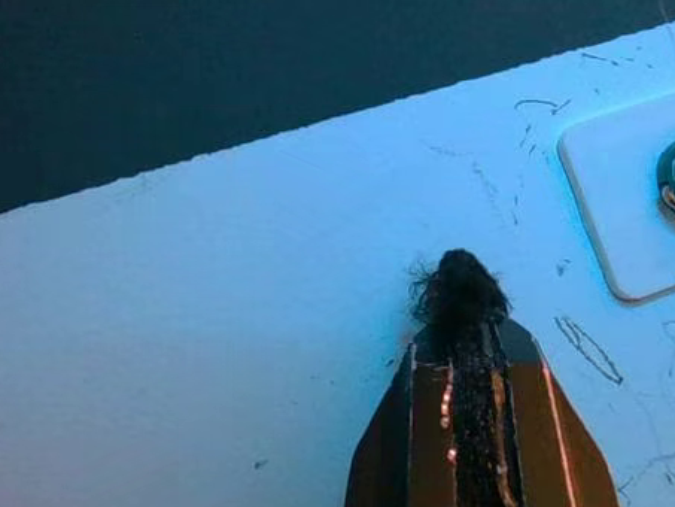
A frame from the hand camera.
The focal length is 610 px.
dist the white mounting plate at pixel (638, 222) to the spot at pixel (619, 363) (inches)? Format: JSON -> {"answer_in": 1.2}
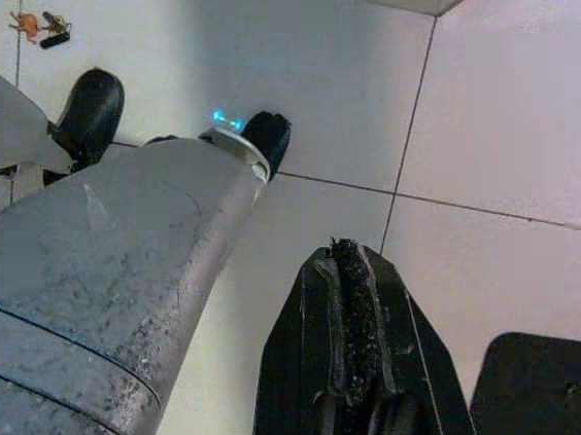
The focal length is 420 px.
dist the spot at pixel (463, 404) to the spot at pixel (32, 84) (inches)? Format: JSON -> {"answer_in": 27.7}
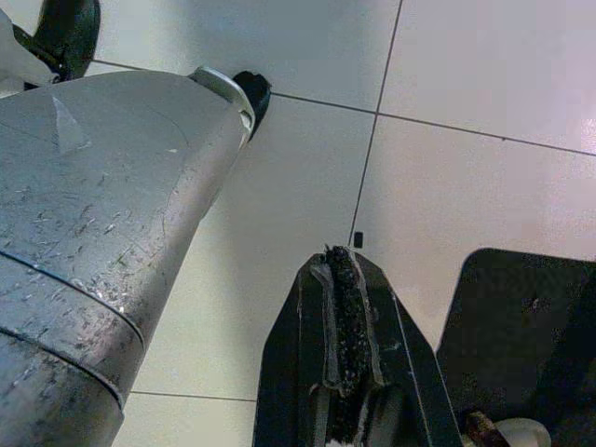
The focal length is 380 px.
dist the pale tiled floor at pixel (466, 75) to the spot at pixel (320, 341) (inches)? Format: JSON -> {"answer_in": 26.0}
